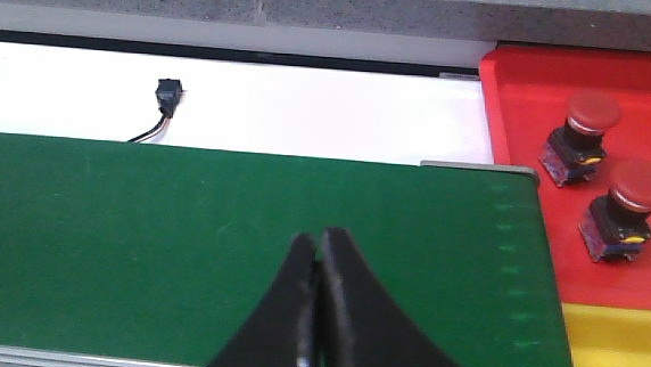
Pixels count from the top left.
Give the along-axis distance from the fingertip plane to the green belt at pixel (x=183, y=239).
about 19.9 cm

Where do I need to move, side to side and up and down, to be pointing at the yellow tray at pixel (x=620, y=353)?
19.1 cm right; 19.4 cm down

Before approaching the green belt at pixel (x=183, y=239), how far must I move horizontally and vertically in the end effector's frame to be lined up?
8.5 cm left; 11.7 cm down

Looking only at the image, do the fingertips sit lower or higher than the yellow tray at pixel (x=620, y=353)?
higher

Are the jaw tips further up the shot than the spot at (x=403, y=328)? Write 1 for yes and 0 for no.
1

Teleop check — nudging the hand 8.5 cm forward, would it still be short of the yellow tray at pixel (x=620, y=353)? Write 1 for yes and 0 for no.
1

